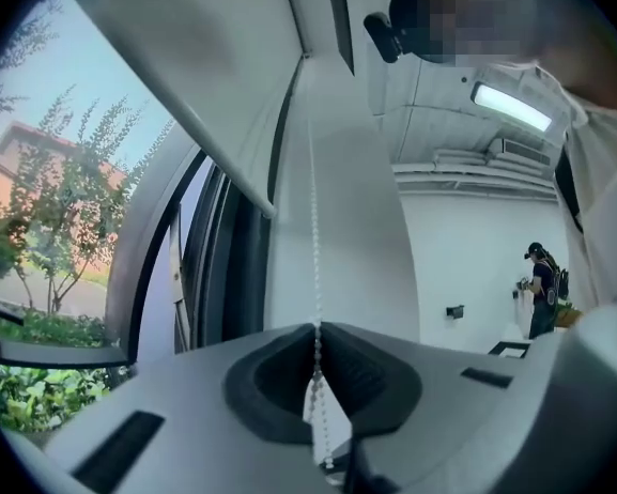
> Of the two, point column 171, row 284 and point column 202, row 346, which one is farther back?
point column 171, row 284
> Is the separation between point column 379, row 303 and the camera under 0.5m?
yes
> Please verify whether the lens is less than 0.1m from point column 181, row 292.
no
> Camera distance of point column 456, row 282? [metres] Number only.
1.408
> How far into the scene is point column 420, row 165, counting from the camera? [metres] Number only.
1.465
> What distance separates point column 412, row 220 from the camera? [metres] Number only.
1.735
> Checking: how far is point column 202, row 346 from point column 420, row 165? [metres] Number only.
2.175
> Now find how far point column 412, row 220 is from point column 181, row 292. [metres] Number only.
2.145
